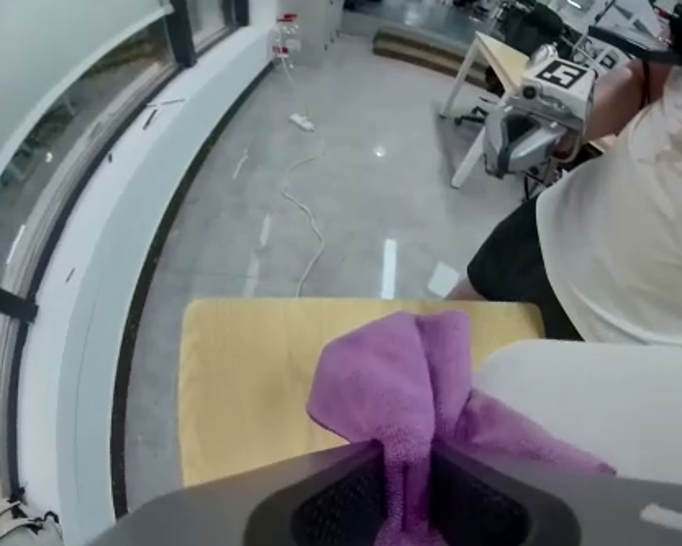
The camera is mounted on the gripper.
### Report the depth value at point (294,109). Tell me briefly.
Roughly 1.79 meters from the viewpoint.

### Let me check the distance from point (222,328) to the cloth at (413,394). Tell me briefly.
roughly 0.31 meters

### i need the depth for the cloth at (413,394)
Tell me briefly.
About 0.09 meters.

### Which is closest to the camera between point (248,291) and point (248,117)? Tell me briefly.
The nearer one is point (248,291).

